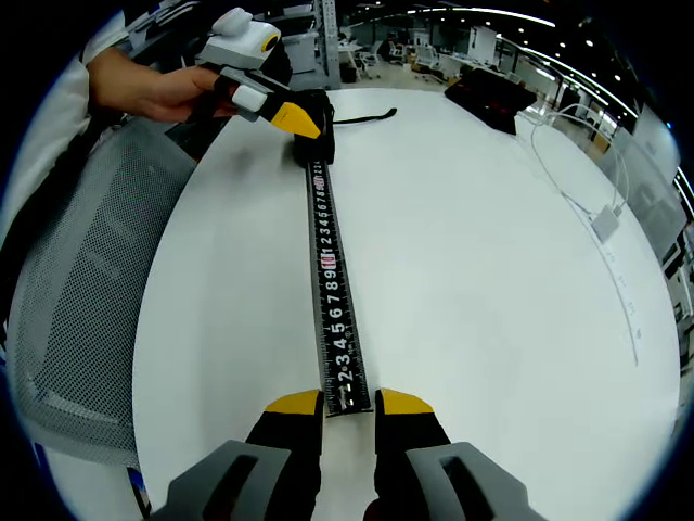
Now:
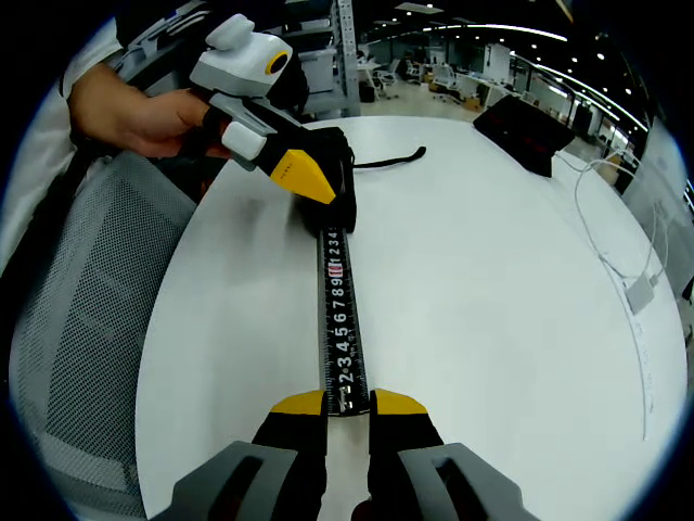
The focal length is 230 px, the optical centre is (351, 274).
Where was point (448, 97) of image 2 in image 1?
[431, 76]
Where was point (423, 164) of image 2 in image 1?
[395, 122]
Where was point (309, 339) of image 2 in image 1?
[300, 233]
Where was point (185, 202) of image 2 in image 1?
[188, 161]
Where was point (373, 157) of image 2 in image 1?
[350, 116]
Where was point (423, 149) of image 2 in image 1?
[394, 110]
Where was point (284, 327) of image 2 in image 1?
[280, 228]
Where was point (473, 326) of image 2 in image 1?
[435, 222]
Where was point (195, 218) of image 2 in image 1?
[197, 173]
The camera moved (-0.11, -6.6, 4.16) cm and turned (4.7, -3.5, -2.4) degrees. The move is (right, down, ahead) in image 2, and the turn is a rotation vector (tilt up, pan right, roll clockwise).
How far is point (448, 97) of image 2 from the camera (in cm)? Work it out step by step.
Same point in image 1: (431, 76)
Lens distortion: too large to triangulate
Depth: about 295.8 cm
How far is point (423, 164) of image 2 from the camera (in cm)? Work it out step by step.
Same point in image 1: (395, 122)
Lens distortion: too large to triangulate
Depth: about 27.8 cm
